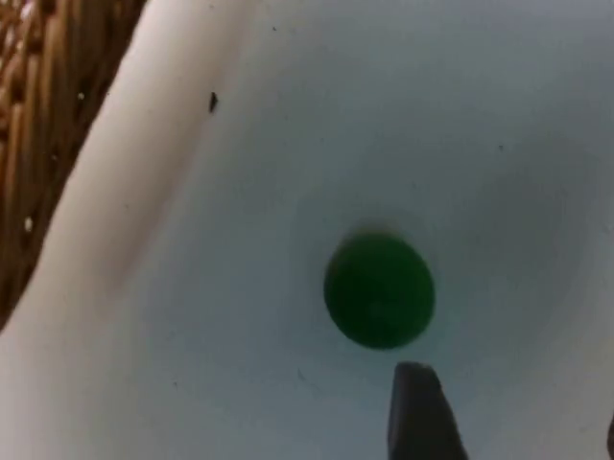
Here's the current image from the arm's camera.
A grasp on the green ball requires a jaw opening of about 48 mm.
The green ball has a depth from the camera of 248 mm.
